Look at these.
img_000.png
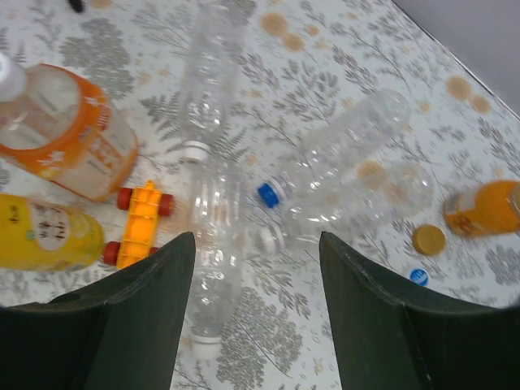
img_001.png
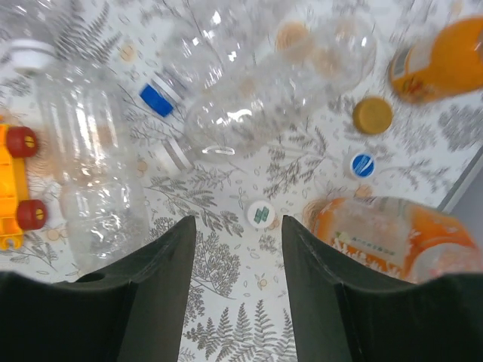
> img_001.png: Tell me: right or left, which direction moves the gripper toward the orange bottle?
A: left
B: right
B
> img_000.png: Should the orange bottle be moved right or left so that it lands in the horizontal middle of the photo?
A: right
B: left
B
